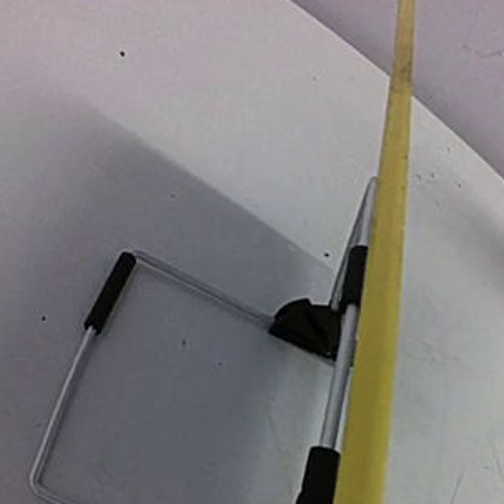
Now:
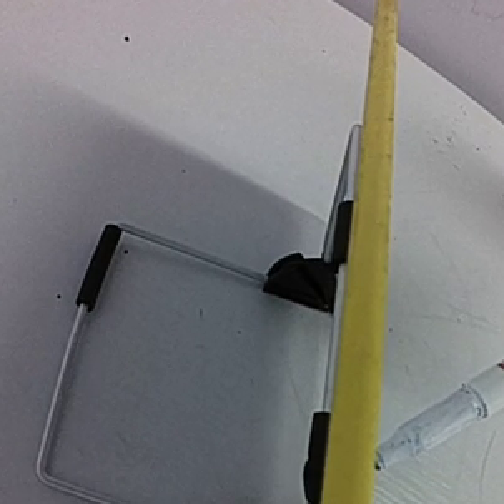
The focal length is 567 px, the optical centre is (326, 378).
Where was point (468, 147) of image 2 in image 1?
[450, 183]
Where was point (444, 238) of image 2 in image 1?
[423, 276]
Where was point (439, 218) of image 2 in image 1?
[419, 255]
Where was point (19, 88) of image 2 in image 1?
[13, 97]
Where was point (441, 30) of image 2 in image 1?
[432, 64]
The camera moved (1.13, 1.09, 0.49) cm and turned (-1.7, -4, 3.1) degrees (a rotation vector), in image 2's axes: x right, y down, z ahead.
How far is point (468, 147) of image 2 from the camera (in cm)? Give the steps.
Same point in image 1: (450, 183)
Lens distortion: too large to triangulate
Depth ≈ 54.9 cm
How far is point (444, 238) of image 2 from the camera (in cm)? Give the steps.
Same point in image 1: (423, 276)
Lens distortion: too large to triangulate
Depth ≈ 45.2 cm
